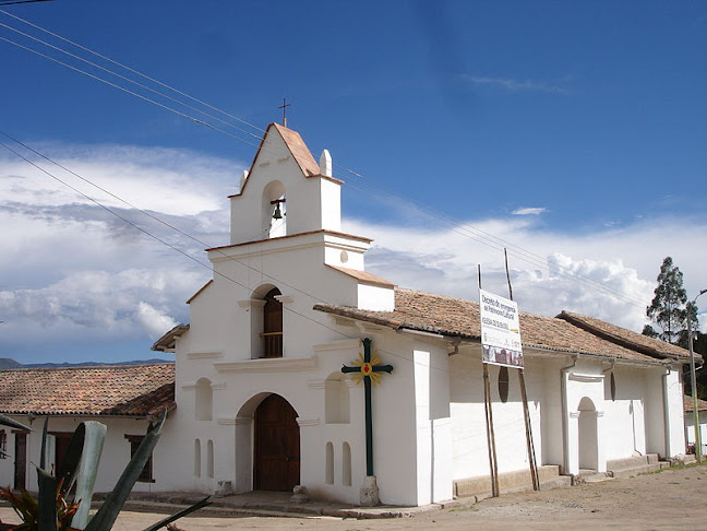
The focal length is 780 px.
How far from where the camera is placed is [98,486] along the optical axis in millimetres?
20562

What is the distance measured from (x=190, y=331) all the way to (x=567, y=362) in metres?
9.97

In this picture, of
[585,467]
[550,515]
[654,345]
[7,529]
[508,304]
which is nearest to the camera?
[7,529]

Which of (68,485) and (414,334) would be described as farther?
(414,334)

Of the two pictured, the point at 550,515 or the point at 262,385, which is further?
the point at 262,385

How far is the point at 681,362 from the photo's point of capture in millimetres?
28562

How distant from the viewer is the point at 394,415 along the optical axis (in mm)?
15773

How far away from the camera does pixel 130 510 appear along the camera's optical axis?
1781 centimetres

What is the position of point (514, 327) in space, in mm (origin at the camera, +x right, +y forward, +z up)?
(3649, 17625, -1398)

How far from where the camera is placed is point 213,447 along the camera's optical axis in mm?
18688

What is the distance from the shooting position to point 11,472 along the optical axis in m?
22.2

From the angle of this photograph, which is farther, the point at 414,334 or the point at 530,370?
the point at 530,370

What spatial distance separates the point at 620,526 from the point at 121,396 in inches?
520

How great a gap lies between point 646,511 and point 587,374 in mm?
6698

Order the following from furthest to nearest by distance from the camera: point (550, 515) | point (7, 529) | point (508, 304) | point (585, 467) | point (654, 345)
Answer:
point (654, 345) → point (585, 467) → point (508, 304) → point (550, 515) → point (7, 529)

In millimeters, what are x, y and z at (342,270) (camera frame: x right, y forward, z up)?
(-248, 16812, -106)

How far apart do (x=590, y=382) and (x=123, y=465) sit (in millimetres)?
13001

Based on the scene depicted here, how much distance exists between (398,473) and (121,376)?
10.6 m

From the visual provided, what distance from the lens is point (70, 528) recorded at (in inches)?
172

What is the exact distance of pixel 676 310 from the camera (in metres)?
52.0

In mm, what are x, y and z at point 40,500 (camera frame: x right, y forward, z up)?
(-1564, 3891, -1177)

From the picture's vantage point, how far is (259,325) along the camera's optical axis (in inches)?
728

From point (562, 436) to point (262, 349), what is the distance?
334 inches
